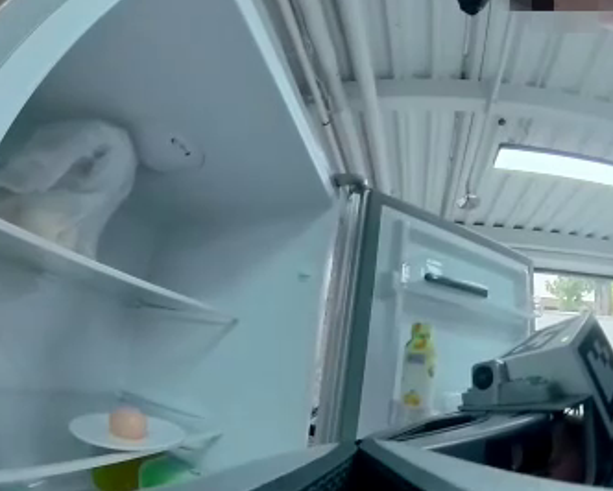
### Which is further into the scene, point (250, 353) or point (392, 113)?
Point (392, 113).

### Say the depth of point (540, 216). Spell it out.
Two hundred thirty-five centimetres.

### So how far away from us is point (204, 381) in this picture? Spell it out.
Forty-six centimetres.

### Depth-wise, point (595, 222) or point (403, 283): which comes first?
Point (403, 283).

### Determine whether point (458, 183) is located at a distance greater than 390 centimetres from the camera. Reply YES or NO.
NO.

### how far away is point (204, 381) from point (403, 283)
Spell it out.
Thirty-nine centimetres.

